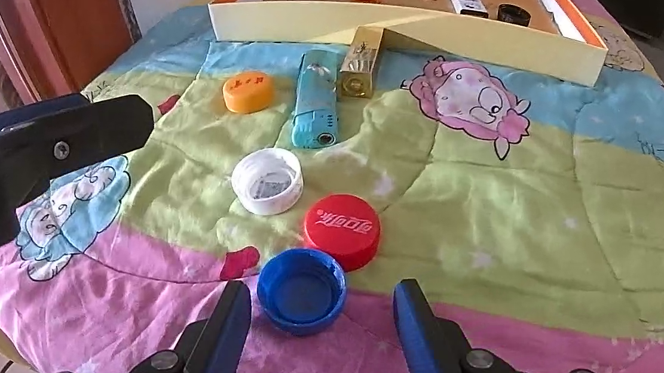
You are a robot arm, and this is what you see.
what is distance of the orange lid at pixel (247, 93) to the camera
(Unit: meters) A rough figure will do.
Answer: 0.20
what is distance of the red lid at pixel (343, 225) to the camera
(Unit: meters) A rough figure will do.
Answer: 0.14
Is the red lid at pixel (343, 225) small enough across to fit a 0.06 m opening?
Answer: Yes
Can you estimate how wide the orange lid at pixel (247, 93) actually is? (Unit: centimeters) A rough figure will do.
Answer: 3
